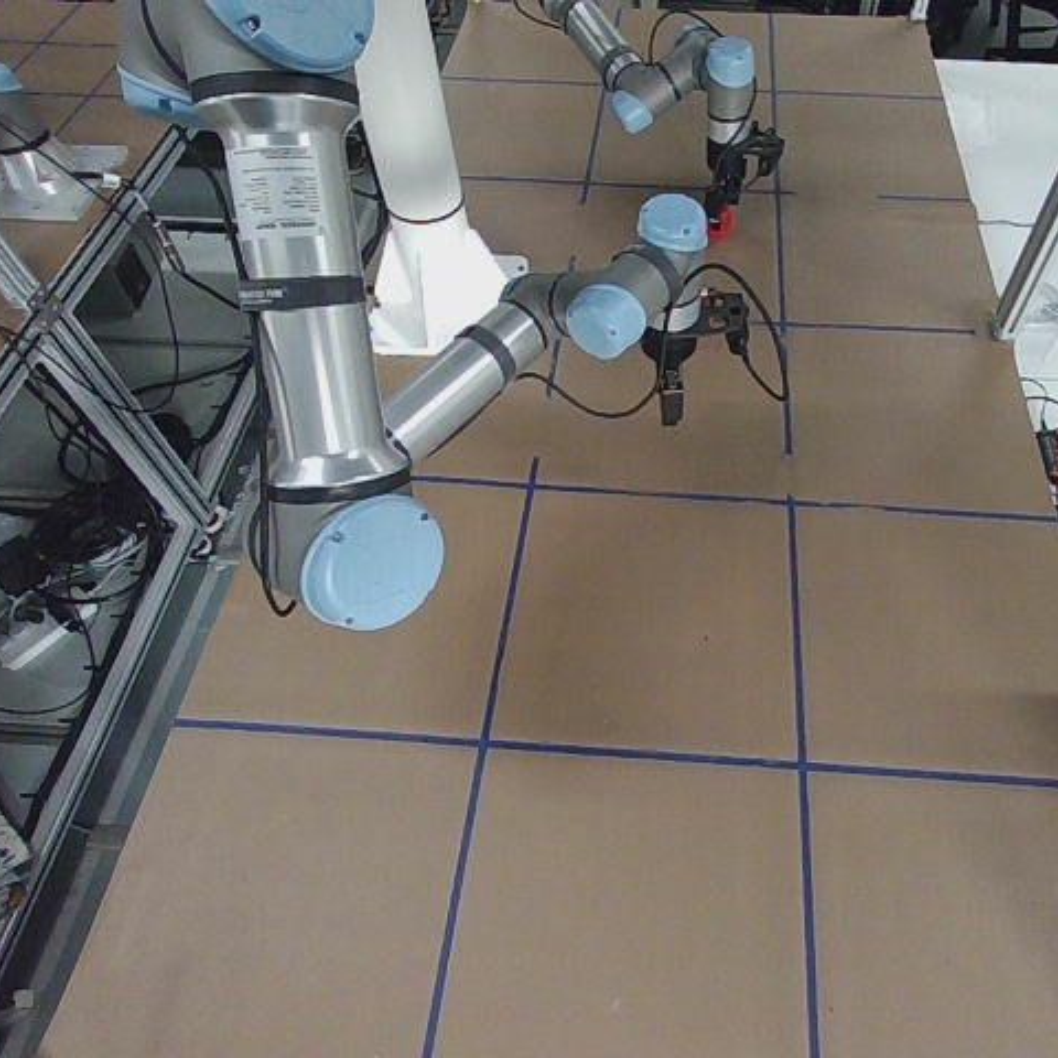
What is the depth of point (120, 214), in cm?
174.4
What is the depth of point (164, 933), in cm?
90.1
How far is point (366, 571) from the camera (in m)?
0.649
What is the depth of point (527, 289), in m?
0.937
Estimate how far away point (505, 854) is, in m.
0.948
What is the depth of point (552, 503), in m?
1.235
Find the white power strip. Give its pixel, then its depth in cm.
(23, 646), 186.9 cm
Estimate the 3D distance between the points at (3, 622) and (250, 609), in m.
1.259
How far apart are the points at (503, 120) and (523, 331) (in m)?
1.186
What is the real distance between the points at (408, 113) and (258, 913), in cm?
103.7
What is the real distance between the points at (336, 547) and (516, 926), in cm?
52.5
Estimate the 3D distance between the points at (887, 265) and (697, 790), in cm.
107.4
